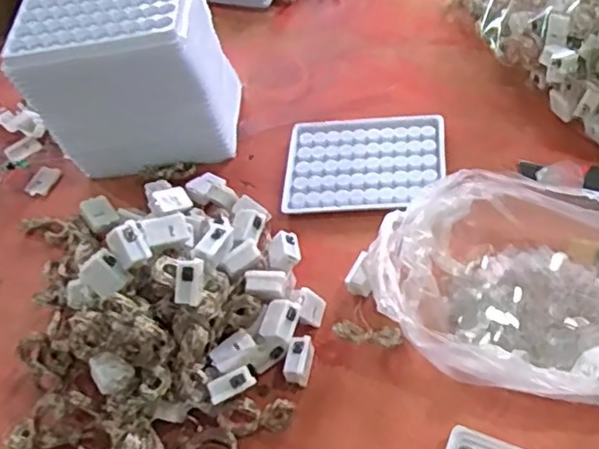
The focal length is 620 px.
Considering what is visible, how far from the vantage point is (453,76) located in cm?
54.8

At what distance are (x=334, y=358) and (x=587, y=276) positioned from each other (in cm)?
18.3

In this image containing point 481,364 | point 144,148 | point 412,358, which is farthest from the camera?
point 144,148

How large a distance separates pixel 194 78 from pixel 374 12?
238mm

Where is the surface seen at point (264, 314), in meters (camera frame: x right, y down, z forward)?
(-0.019, 0.058, 0.425)

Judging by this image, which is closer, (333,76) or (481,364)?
(481,364)

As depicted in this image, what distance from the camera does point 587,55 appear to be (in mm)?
447

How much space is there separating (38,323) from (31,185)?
0.137 metres

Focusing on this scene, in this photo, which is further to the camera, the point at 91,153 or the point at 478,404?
the point at 91,153

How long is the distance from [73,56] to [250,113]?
15.9 centimetres

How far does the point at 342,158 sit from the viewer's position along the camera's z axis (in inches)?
20.41

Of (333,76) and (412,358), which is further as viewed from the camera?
(333,76)

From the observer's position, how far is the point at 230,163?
54.8 cm

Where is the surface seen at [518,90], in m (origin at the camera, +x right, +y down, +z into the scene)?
(0.195, -0.118, 0.520)

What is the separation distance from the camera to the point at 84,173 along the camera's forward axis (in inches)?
22.75

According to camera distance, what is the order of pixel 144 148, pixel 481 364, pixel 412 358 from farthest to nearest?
pixel 144 148 → pixel 412 358 → pixel 481 364

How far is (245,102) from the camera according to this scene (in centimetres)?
58.9

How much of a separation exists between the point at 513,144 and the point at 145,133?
300 millimetres

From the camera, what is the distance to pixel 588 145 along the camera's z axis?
0.472 meters

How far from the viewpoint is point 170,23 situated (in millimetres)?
465

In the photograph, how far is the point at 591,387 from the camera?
33.6 centimetres

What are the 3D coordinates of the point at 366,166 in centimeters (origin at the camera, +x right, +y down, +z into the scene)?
(5.7, -4.8, 50.8)

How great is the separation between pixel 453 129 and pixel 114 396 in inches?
12.44
